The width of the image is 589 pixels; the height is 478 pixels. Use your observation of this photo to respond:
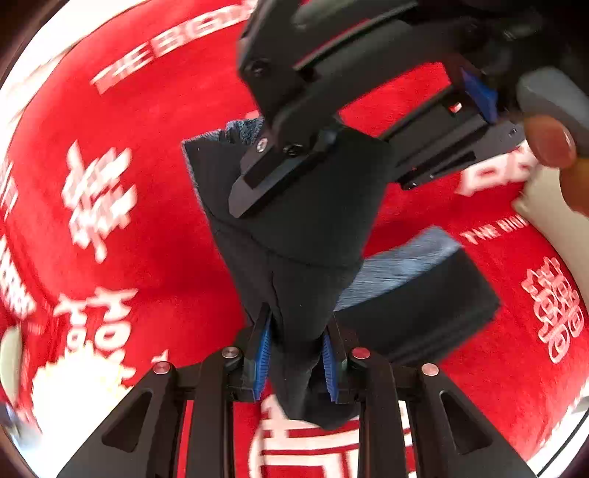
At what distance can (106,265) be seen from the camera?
0.322 meters

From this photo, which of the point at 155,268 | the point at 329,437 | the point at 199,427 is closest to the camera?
the point at 199,427

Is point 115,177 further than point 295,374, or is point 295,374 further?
point 115,177

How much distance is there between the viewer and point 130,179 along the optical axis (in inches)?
10.48

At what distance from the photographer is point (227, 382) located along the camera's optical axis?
2.55 inches

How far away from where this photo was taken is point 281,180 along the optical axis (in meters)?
0.070

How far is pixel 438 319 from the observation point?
0.701 feet

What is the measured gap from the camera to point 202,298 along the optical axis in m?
0.373

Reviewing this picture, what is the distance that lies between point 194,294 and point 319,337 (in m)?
0.339

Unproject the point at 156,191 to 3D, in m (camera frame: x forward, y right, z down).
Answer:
(0.280, -0.206, -0.088)

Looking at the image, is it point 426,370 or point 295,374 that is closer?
point 426,370

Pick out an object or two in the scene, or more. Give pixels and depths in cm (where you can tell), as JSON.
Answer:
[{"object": "red cloth", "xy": [155, 235], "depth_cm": 30.9}, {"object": "pants", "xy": [295, 235]}]

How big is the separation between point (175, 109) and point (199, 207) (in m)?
0.149

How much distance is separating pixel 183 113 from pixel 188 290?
0.299 m

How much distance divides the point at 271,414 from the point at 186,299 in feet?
0.813

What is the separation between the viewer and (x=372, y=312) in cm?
25.0

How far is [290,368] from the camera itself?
0.117 m

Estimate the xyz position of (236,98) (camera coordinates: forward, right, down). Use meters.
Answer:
(0.242, -0.079, -0.200)
